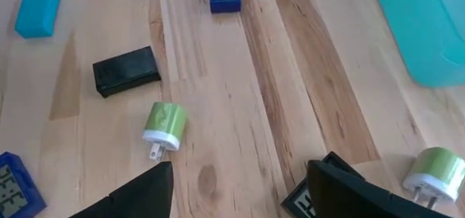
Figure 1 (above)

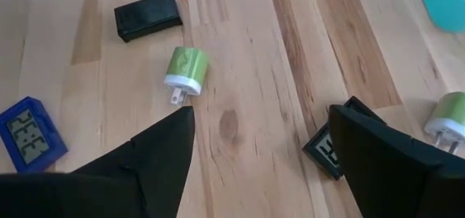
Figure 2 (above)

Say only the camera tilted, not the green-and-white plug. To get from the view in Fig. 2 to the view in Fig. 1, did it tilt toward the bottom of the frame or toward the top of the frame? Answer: Toward the top of the frame
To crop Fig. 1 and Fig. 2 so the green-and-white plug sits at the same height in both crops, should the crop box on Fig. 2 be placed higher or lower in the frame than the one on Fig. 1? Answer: Higher
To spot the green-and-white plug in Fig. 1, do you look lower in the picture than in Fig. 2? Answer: Yes
